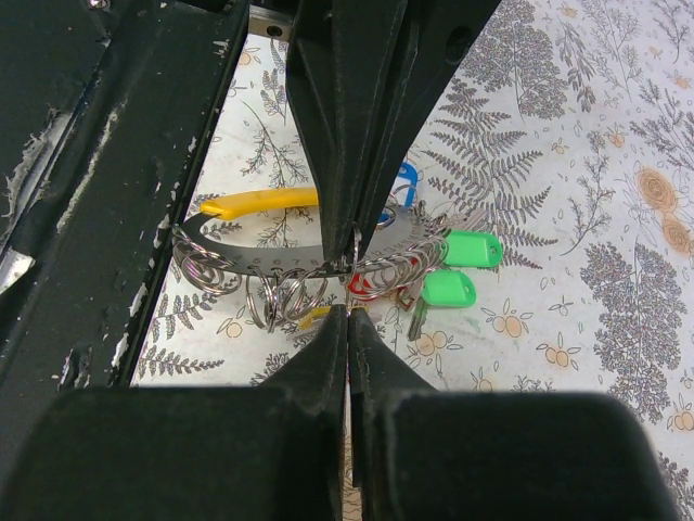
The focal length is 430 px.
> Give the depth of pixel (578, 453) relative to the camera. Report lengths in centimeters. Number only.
3.1
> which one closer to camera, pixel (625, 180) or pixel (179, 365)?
pixel (179, 365)
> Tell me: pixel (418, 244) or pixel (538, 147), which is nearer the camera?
pixel (418, 244)
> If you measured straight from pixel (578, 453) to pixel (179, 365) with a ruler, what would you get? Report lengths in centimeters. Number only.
19.2
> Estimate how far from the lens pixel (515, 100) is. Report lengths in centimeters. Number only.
32.8
